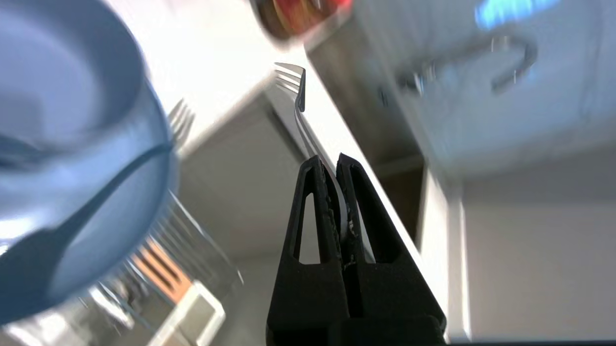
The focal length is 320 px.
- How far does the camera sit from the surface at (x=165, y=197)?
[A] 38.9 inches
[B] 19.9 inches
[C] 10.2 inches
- [C]
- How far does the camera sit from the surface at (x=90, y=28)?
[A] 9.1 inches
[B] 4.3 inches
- [A]
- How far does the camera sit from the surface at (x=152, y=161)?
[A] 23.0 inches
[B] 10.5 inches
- [B]
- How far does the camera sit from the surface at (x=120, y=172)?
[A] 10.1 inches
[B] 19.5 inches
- [A]
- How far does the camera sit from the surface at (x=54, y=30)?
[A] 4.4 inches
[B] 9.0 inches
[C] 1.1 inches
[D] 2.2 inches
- [B]
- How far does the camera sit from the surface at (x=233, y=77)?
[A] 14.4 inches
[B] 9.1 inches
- [A]
